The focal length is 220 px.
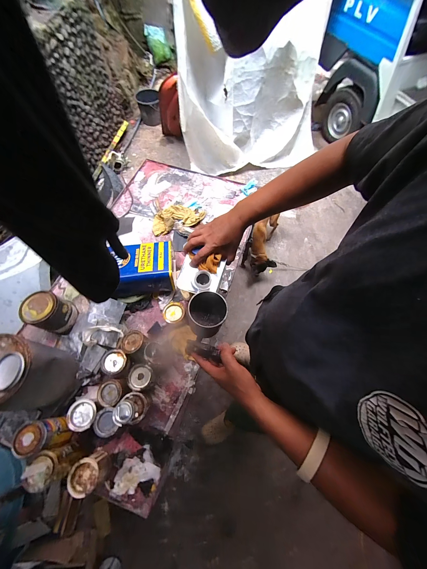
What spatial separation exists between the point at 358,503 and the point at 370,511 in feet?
0.046

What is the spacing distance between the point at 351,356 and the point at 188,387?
0.522 metres

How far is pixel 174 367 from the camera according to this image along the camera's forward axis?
70.1cm

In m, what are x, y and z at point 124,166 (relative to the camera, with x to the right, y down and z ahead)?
(-0.860, -1.151, 2.116)

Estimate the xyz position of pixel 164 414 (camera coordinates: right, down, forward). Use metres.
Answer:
(-0.143, 0.385, 0.643)

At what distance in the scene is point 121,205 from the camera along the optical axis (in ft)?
3.285

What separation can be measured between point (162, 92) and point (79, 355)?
2.350 metres

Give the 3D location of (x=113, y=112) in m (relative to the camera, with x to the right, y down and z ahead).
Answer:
(-1.005, -1.733, 2.196)

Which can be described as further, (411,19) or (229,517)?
(411,19)

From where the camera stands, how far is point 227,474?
117.8cm

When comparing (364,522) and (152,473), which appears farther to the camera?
(152,473)

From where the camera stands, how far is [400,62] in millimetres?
1459

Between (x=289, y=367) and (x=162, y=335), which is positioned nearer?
(x=289, y=367)

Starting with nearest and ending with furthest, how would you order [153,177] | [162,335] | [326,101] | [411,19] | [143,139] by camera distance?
[162,335] → [153,177] → [411,19] → [326,101] → [143,139]

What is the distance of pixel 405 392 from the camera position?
20.7 centimetres

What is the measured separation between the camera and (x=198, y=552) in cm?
102.2

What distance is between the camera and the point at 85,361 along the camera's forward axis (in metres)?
0.671

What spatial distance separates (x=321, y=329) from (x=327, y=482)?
226 mm

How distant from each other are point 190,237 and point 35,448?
0.610 meters

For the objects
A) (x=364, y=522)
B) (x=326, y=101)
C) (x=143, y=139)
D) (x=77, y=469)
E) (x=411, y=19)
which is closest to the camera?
(x=364, y=522)

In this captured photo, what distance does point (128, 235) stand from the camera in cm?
91.9

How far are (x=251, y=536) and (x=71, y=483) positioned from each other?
109.7 cm

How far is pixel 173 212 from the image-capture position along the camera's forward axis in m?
0.938
